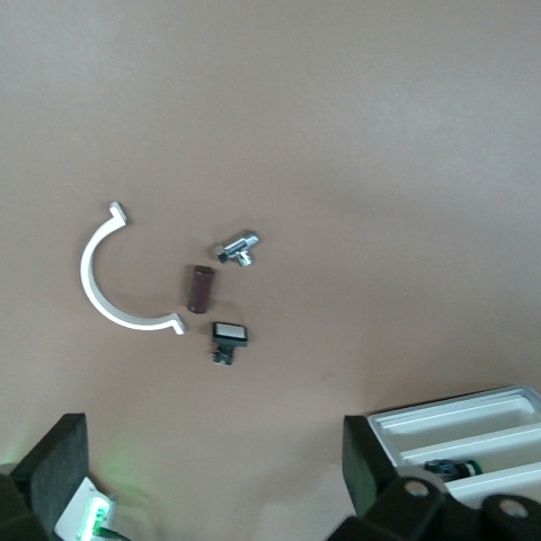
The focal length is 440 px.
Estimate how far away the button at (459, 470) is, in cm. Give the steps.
Real span ≈ 8.4 cm
Endpoints: (424, 470), (480, 470)
Apparent span = 480 - 424 = 56 px
Distance from the camera = focal length × real span / apparent span = 440 × 8.4 / 56 = 66.0 cm
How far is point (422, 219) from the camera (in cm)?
61.2
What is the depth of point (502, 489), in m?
0.591
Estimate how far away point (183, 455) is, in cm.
72.4
